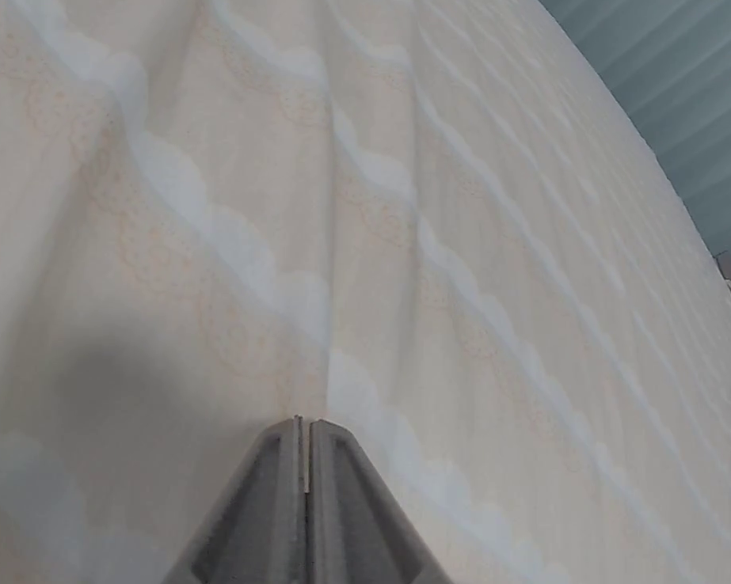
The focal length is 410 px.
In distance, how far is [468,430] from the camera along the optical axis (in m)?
0.149

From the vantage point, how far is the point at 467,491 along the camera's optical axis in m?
0.140

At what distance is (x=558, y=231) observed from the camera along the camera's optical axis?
265 mm

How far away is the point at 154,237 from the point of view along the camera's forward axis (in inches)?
3.78

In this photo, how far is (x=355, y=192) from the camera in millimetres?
148

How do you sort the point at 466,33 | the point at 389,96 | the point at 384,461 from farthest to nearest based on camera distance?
the point at 466,33
the point at 389,96
the point at 384,461

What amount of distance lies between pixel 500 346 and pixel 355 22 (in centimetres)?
18.4

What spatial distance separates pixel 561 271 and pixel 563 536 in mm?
146

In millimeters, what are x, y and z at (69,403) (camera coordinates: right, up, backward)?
(-61, -26, -73)

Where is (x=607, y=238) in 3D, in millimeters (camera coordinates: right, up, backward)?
(212, 40, -337)

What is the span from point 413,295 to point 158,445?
0.319 ft

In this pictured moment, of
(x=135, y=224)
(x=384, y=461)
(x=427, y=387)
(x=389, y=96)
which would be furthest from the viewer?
(x=389, y=96)

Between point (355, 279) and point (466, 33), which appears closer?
point (355, 279)

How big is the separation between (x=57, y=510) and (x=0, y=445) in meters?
0.017

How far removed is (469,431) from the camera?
14.8 cm

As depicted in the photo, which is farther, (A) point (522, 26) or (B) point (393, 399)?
(A) point (522, 26)

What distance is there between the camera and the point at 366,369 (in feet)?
0.412

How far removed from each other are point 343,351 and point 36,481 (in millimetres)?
85

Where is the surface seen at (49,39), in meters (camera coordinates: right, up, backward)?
(-0.095, 0.075, -0.087)

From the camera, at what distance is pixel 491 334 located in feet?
0.577

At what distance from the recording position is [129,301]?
3.45 inches

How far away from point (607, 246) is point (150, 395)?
0.357m

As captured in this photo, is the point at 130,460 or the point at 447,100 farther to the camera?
the point at 447,100
